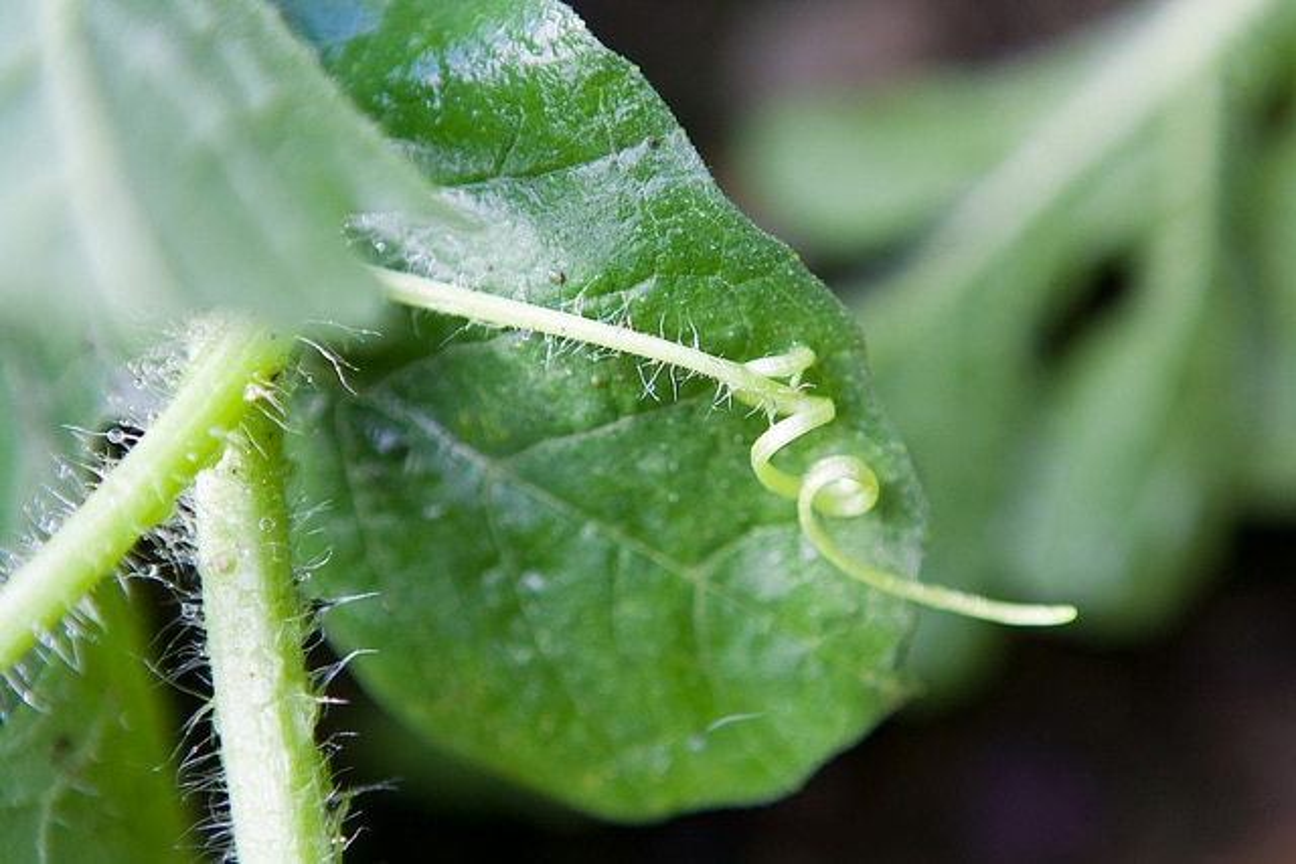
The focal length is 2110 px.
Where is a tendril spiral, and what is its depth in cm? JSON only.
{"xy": [752, 391], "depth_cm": 12.2}
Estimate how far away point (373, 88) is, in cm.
12.3
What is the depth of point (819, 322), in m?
0.12
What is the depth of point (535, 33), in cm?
12.0
